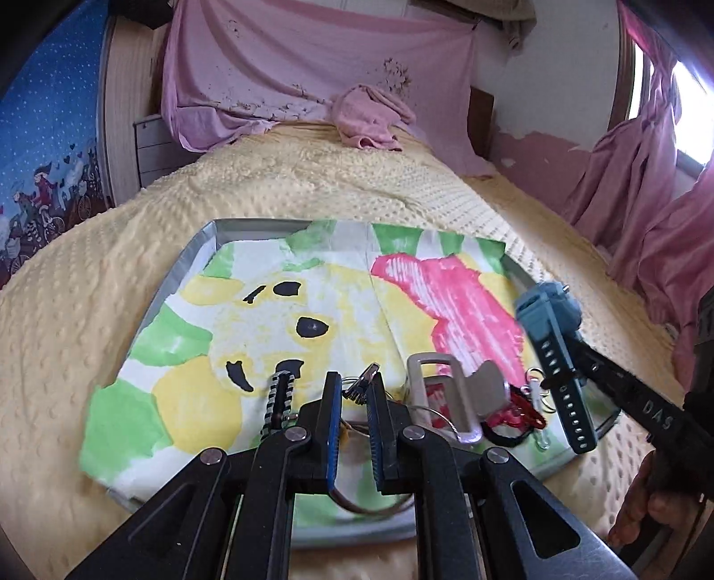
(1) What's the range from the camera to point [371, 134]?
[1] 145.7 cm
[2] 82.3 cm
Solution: [2] 82.3 cm
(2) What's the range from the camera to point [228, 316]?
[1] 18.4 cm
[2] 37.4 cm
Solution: [1] 18.4 cm
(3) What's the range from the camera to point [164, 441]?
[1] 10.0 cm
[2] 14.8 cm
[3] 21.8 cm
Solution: [1] 10.0 cm
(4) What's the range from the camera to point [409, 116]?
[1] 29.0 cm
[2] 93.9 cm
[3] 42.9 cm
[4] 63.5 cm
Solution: [2] 93.9 cm
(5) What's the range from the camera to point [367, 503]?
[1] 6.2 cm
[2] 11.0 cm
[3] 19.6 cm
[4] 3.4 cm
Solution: [2] 11.0 cm
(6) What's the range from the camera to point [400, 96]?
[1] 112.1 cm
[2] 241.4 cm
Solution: [1] 112.1 cm
